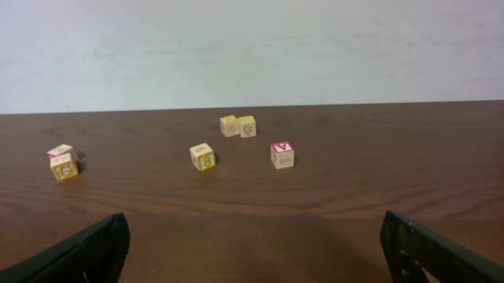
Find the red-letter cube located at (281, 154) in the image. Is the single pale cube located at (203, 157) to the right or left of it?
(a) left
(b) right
(a) left
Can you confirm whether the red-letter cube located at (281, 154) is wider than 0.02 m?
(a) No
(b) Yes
(b) Yes
